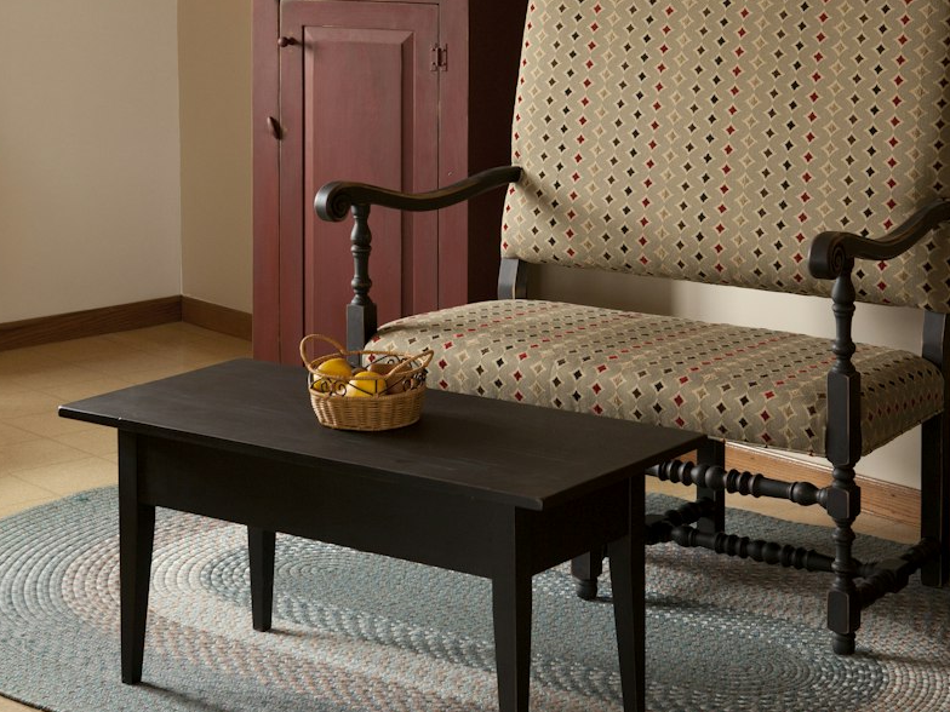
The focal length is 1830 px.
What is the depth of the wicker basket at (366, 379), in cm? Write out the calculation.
Edges: (300, 357), (432, 357)
Physical size ≈ 21.1 cm
Size in pixels = 432 − 300 = 132 px
Depth = focal length × physical size / size in pixels = 1830 × 21.1 / 132 = 292.5 cm
